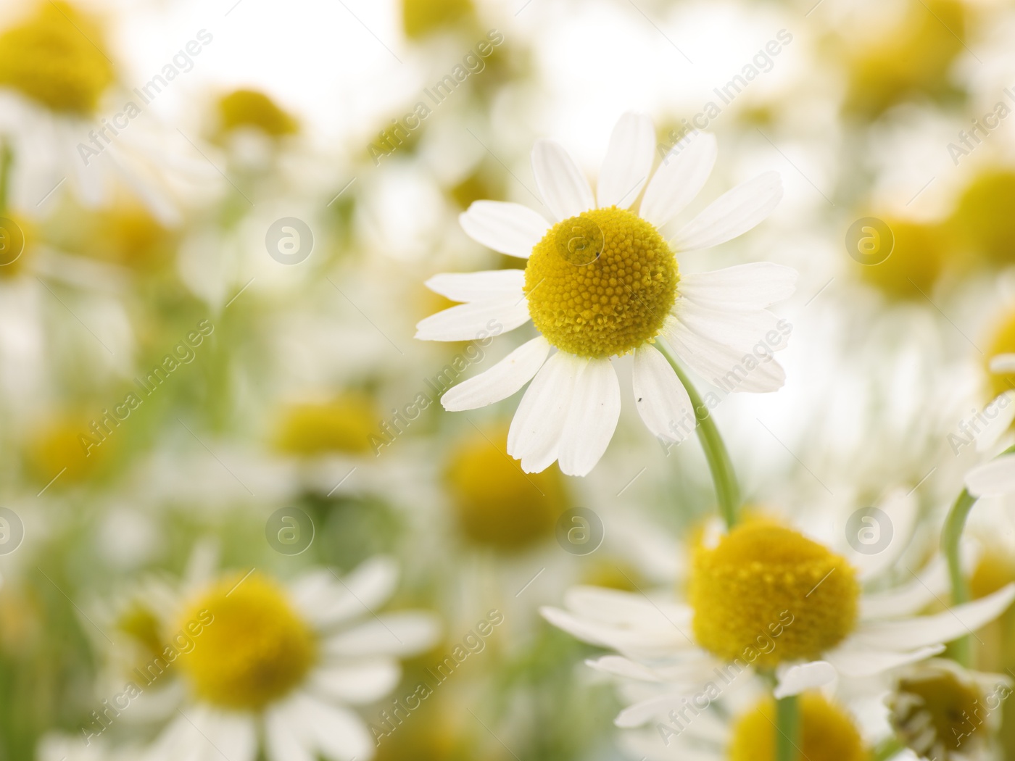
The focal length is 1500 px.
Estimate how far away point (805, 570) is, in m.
0.082
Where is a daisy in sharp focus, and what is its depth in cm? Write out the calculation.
Position in the image: (614, 297)
Edge pixels: (446, 408), (777, 175)
Size in the image = √((777 - 446)² + (408 - 175)²) = 405 px
Real size ≈ 2.1 cm
Distance = focal length · real size / size in the image = 1500 · 2.1 / 405 = 7.8 cm
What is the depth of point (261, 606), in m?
0.109
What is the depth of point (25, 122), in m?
0.120
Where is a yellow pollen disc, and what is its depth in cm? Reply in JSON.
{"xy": [771, 596], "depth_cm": 8.1}
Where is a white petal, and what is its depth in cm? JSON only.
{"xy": [544, 413], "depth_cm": 7.7}
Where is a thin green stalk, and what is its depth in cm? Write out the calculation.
Position in the image: (711, 446)
Edge pixels: (658, 338), (736, 522)
Size in the image = √((736 - 658)² + (522 - 338)²) = 200 px
Real size ≈ 1.0 cm
Distance = focal length · real size / size in the image = 1500 · 1.0 / 200 = 7.5 cm
